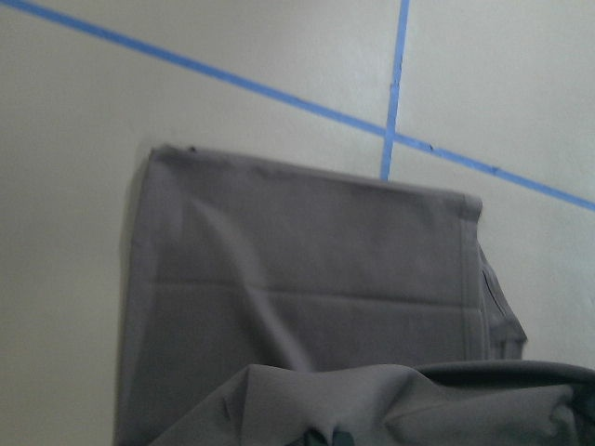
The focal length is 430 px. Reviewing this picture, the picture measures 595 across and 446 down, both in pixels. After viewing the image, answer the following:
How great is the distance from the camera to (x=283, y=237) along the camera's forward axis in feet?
1.234

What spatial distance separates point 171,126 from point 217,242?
0.106 meters

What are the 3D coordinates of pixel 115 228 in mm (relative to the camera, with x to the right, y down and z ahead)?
(-142, 2, 337)

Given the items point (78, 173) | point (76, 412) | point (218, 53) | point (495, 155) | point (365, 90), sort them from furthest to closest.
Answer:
point (495, 155) → point (365, 90) → point (218, 53) → point (78, 173) → point (76, 412)

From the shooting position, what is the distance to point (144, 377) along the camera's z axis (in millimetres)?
322

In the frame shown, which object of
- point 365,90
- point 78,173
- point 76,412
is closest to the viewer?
point 76,412

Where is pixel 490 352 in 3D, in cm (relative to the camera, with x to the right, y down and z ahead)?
(18.5, 12.2, 41.5)

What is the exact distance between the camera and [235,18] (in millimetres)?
409

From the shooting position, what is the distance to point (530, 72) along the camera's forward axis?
0.520 m

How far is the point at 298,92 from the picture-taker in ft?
1.354

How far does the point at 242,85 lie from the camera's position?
1.299 feet

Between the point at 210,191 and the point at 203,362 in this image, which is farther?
the point at 210,191

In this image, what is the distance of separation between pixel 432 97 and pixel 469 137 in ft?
0.197

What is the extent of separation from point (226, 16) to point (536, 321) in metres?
0.432

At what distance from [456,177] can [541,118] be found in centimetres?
15.6

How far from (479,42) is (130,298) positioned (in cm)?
46.7

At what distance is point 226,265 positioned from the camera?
356mm

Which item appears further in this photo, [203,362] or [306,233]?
[306,233]

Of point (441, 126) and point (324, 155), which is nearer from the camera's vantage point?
point (324, 155)

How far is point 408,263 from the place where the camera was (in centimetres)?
40.9

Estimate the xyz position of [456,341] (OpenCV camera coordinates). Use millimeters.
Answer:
(150, 109, 408)

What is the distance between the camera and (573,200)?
0.497 metres

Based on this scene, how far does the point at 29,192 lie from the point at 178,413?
0.200 meters
